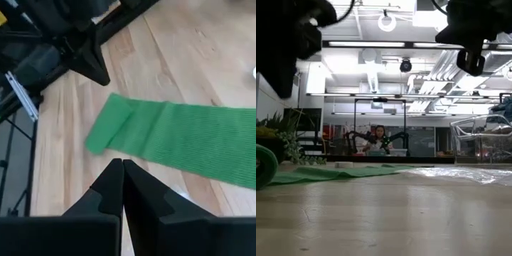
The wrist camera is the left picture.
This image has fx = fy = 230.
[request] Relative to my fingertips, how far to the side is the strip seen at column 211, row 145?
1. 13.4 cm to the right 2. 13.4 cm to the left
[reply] 1. 13.4 cm to the right
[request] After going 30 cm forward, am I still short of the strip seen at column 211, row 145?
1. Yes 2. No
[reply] 2. No
